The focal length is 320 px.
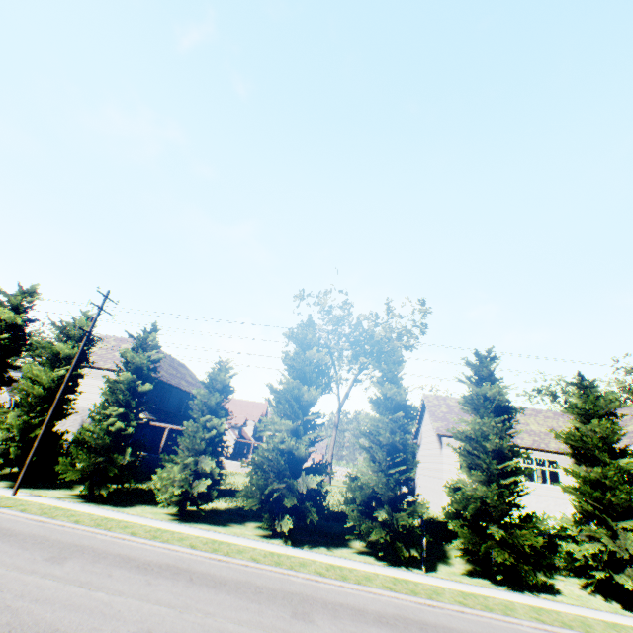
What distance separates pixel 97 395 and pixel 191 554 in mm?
20723

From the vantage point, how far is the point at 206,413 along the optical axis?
19.3 meters

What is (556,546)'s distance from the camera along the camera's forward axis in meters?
19.6

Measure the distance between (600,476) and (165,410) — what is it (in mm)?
32868

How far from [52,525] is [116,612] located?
26.5ft

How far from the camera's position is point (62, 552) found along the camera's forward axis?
10.7 m

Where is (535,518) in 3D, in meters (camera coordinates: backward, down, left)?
(-15.72, 10.05, -10.88)

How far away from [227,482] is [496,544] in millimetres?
19749

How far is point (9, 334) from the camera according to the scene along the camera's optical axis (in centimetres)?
2192

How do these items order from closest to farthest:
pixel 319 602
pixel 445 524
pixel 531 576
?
pixel 319 602 < pixel 531 576 < pixel 445 524

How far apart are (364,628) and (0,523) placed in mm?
14139

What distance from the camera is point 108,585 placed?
29.8ft

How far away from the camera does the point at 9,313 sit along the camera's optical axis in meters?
22.2

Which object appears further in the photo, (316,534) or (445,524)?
(445,524)

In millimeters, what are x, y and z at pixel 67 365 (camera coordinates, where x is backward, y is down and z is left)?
(-21219, 3282, 16677)

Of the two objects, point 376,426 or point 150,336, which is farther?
point 150,336

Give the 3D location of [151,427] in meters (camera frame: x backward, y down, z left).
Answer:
(-29.17, 10.26, 15.18)

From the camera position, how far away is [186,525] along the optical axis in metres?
15.8

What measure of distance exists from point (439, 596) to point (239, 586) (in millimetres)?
7584

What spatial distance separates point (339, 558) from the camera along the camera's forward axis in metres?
14.7

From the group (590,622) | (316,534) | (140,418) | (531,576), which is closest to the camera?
(590,622)

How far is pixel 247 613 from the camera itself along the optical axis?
8.80 meters
